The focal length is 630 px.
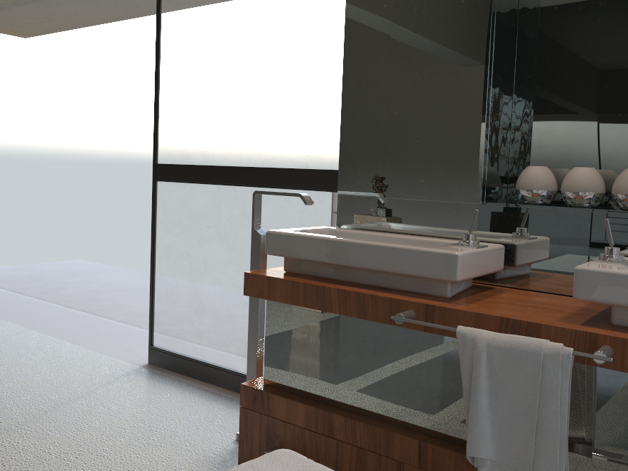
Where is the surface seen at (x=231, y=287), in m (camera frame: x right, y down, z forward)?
(-0.71, 0.45, 5.46)

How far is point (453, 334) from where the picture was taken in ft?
5.72

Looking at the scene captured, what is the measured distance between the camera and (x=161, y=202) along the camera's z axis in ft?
19.6

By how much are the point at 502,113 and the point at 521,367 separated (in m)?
1.04

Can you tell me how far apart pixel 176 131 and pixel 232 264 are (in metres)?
1.40

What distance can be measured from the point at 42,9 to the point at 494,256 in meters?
4.64

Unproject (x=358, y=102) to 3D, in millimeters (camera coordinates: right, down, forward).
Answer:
(174, -520, 2447)

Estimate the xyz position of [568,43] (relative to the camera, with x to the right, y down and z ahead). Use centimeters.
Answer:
(89, -67, 216)

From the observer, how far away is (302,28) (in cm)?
533

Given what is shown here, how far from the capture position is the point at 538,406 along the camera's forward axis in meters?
1.51

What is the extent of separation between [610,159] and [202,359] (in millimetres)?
6591

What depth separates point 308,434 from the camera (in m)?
2.08

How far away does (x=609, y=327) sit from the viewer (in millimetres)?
1575

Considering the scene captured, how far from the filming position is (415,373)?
1.88 m

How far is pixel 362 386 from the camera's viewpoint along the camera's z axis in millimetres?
2000

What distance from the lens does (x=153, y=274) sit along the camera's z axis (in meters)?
3.41

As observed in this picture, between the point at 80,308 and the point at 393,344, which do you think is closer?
the point at 393,344

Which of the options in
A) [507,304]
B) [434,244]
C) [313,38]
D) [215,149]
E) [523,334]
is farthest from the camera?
[215,149]

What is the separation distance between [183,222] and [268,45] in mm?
1788

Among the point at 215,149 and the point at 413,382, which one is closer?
the point at 413,382

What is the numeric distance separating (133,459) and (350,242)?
1148 mm

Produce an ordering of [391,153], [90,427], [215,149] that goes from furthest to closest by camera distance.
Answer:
[215,149] → [90,427] → [391,153]

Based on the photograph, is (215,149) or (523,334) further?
(215,149)
